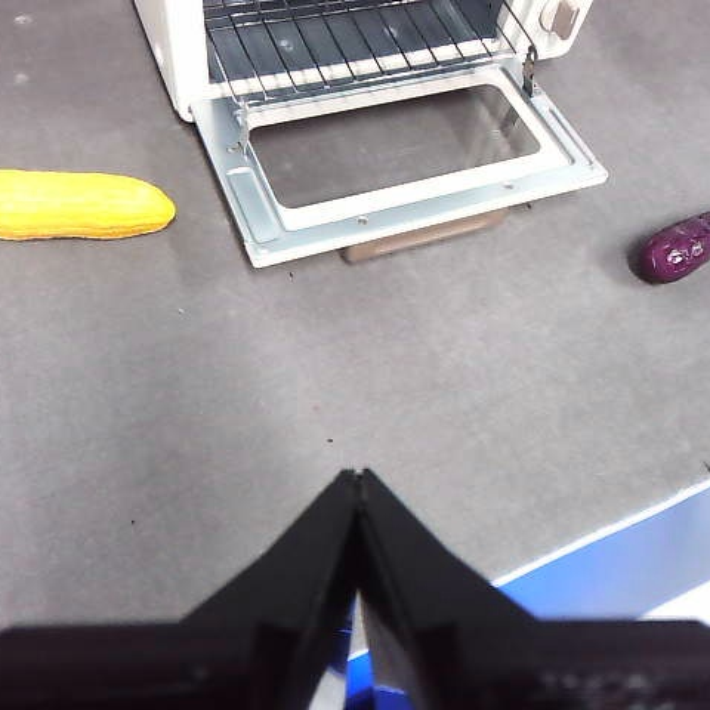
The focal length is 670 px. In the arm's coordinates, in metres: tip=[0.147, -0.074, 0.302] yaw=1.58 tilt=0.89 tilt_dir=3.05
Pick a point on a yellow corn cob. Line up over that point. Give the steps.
Yellow corn cob: at (14, 203)
Where the gripper would land: (296, 674)
Error right in the picture ≈ -0.202 m
Error up in the picture ≈ 0.286 m
Picture right, in the arm's axes = (cos(yaw), sin(yaw)) = (cos(1.58), sin(1.58)) = (-0.009, 1.000)
Picture up, in the arm's axes = (-sin(yaw), cos(yaw)) = (-1.000, -0.009)
Move = error right × picture right + error up × picture up = -0.202 × (-0.009, 1.000) + 0.286 × (-1.000, -0.009) = (-0.284, -0.205) m
New position = tip + move = (0.147, -0.074) + (-0.284, -0.205) = (-0.137, -0.279) m
Length of the move = √((-0.284)² + (-0.205)²) = 0.350 m
Lined up before moving (within 0.02 m)? 0.350 ≥ 0.02, so no
